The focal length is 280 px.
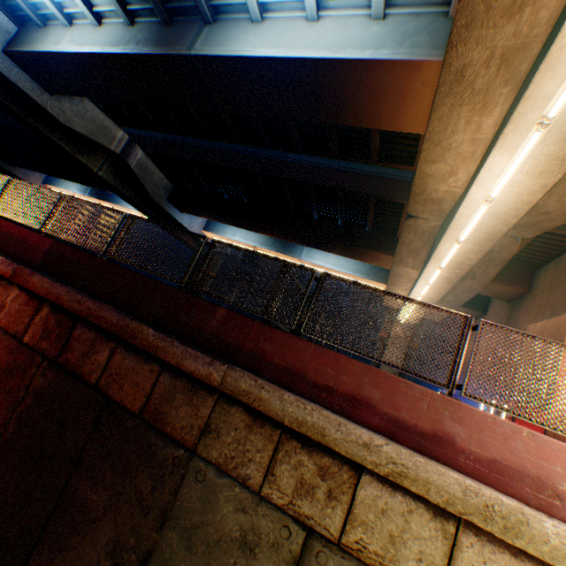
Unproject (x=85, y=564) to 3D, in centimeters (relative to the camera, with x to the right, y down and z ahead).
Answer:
(-313, 446, 448)

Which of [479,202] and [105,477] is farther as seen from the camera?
[479,202]

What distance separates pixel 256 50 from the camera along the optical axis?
7.93 meters

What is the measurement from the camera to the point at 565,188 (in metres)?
6.99

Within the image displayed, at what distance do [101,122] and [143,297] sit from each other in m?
16.4

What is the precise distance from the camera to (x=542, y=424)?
12.3ft

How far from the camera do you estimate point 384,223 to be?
16422 millimetres

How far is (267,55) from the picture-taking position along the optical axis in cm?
774

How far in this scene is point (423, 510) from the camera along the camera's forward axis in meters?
3.57

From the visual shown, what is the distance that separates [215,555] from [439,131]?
370 inches

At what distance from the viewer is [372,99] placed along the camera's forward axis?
303 inches

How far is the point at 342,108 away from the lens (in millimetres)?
8336

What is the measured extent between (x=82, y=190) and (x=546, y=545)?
142ft

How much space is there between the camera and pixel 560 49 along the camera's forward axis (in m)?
4.17

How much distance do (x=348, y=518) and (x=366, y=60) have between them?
358 inches

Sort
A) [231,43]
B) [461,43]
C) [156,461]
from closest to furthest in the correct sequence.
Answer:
[156,461] < [461,43] < [231,43]

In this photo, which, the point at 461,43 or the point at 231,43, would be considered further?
the point at 231,43

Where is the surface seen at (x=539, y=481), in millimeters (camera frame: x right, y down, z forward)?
(3193, 2476, 3529)

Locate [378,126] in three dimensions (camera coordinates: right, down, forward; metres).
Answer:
(2.84, -4.67, 8.46)

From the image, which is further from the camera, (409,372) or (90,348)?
(90,348)

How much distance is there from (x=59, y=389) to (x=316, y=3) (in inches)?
432

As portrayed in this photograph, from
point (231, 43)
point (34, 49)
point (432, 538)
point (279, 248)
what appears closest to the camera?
point (432, 538)

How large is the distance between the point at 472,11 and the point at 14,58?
17.9 metres
